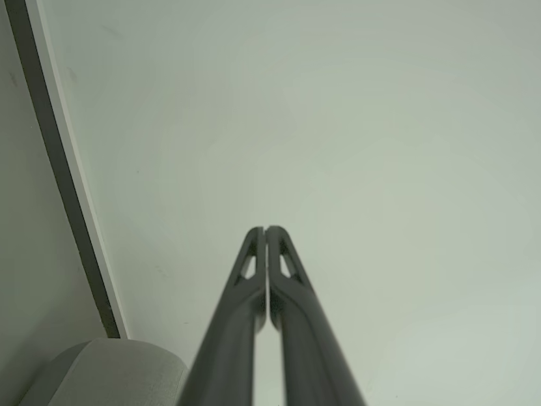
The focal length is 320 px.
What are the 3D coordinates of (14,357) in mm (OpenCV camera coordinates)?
(-500, 302, 578)

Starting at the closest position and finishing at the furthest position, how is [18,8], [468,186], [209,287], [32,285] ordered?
[18,8] < [32,285] < [468,186] < [209,287]

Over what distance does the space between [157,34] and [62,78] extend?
214 millimetres

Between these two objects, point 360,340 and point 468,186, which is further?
point 360,340

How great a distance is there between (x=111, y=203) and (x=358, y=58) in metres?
0.616

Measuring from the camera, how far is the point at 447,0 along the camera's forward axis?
0.562m

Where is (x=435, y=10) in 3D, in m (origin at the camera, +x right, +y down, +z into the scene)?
(0.291, -0.339, 0.568)

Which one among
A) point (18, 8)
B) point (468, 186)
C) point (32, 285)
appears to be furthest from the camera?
point (468, 186)

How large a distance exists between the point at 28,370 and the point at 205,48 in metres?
0.740

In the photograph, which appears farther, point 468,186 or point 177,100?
point 468,186

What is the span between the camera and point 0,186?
550 mm

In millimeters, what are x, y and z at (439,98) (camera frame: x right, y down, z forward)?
(331, -204, 636)

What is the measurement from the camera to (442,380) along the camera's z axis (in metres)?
1.002

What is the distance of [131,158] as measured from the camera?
685 mm

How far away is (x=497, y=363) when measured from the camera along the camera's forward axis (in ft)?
3.183

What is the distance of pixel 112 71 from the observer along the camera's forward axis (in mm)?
608

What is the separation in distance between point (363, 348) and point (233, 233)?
54.1 cm

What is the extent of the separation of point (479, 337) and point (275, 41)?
972 millimetres

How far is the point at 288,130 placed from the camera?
0.659m

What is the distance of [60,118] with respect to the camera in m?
0.635

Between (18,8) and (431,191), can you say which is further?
(431,191)

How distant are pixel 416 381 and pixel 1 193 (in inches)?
47.71

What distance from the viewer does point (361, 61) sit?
0.605 meters
